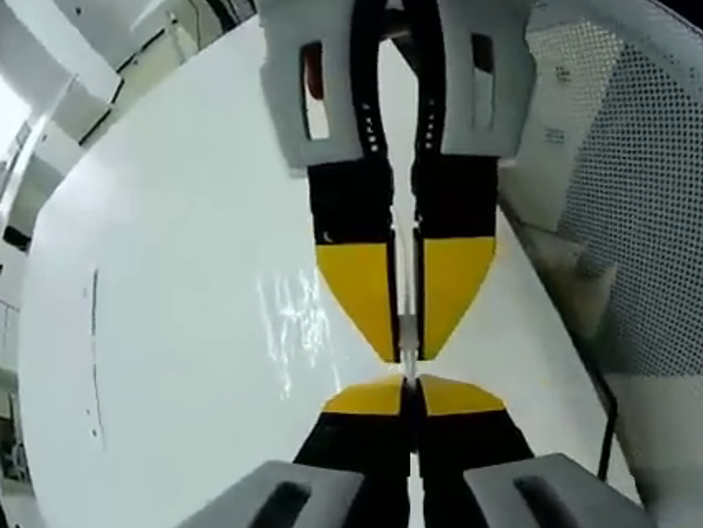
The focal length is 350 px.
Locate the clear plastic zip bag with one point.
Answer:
[407, 305]

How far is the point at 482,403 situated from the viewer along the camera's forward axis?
0.088 meters

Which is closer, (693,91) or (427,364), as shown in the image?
(693,91)

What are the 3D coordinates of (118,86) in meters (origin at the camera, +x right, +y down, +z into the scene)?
(-3.207, -2.109, 3.421)

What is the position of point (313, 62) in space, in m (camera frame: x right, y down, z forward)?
(-0.012, -0.055, 0.085)

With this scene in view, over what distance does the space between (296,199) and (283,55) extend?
0.264m

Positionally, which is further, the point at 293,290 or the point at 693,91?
the point at 293,290

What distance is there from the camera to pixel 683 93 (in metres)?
0.106

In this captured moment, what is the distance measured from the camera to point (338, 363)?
27.1 centimetres

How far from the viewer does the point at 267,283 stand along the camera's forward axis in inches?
12.75

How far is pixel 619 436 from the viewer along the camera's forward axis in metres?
0.183

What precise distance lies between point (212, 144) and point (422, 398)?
0.459 m

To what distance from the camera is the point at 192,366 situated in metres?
0.332

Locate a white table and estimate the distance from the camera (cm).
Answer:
(166, 361), 35.0 cm

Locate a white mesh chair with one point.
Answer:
[695, 278]

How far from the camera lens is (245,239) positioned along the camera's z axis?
1.162 ft

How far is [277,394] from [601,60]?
35.2 centimetres

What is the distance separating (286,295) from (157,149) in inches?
16.39

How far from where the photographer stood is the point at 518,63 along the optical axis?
7.3 cm

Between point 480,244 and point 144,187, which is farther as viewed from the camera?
point 144,187
